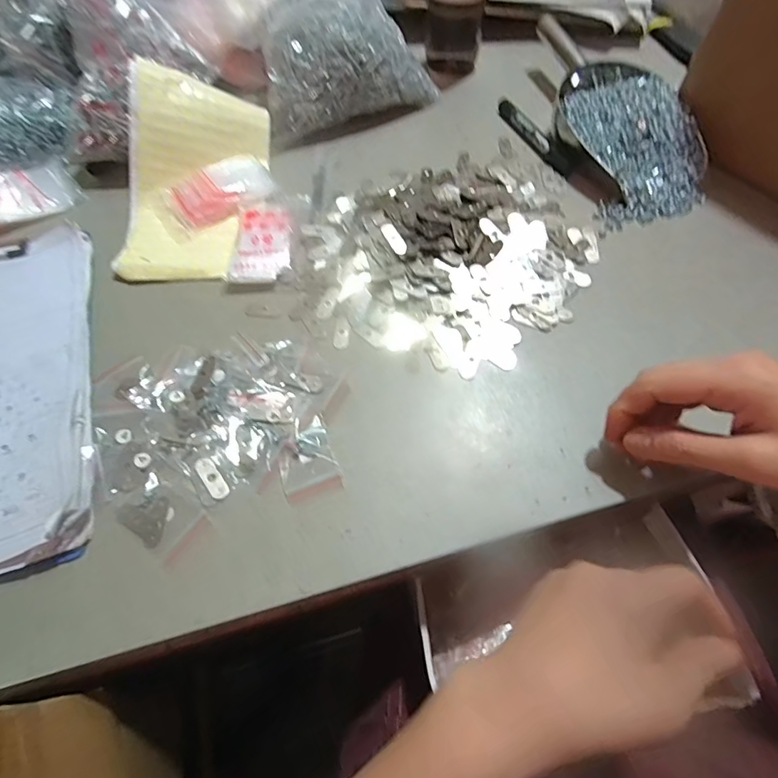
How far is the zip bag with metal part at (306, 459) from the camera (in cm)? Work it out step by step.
Edge pixels: (299, 422), (324, 491)
Actual span ~ 5.1 cm
Apparent span = sqrt((324 - 299)**2 + (491 - 422)**2) = 73 px
Focal length ~ 460 px
Distance from the camera = focal length * actual span / apparent span = 460 * 5.1 / 73 = 32.1 cm
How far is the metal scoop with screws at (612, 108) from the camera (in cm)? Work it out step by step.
Edge pixels: (548, 15), (655, 221)
Actual span ~ 24.6 cm
Apparent span = sqrt((655 - 548)**2 + (221 - 15)**2) = 232 px
Distance from the camera = focal length * actual span / apparent span = 460 * 24.6 / 232 = 48.8 cm
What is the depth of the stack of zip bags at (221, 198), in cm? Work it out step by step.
Edge pixels: (173, 213), (268, 169)
Actual span ~ 10.3 cm
Apparent span = sqrt((268 - 173)**2 + (213 - 169)**2) = 105 px
Distance from the camera = focal length * actual span / apparent span = 460 * 10.3 / 105 = 45.1 cm
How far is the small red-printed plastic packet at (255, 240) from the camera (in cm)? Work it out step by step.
Edge pixels: (260, 205), (260, 284)
Actual span ~ 7.2 cm
Apparent span = 284 - 205 = 79 px
Distance from the camera = focal length * actual span / apparent span = 460 * 7.2 / 79 = 41.9 cm
